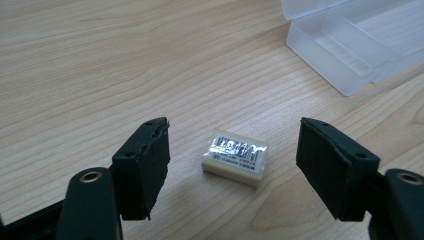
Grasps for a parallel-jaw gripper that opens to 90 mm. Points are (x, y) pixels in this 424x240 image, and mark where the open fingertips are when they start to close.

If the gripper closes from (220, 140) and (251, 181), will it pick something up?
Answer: No

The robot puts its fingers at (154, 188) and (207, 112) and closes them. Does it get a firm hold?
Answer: No

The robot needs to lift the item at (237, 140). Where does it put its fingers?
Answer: [[222, 199], [244, 127]]

